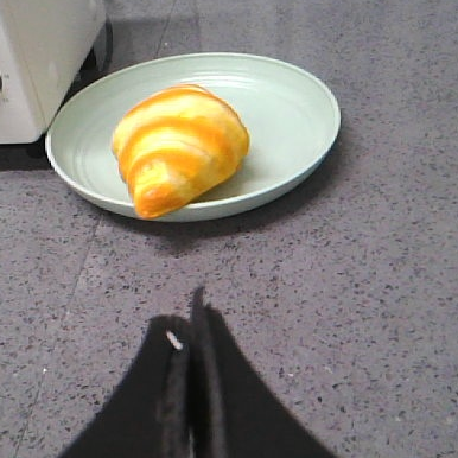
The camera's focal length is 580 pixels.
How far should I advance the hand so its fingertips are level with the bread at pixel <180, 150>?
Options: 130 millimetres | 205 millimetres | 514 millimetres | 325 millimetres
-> 205 millimetres
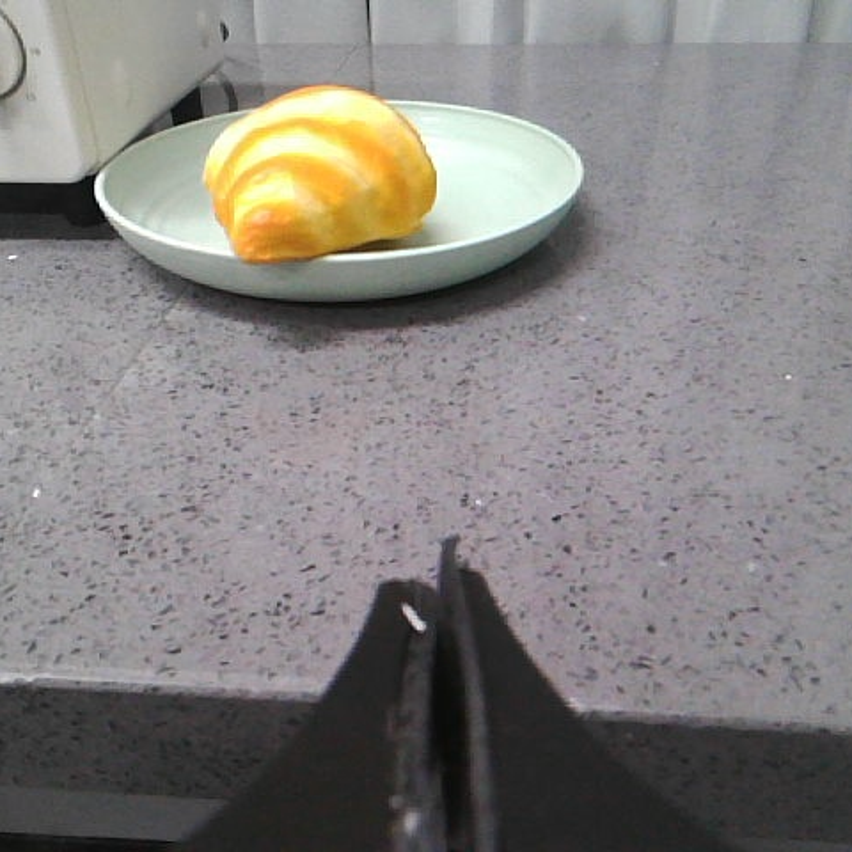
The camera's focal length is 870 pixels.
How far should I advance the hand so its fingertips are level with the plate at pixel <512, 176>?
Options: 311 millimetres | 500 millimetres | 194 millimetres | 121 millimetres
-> 311 millimetres
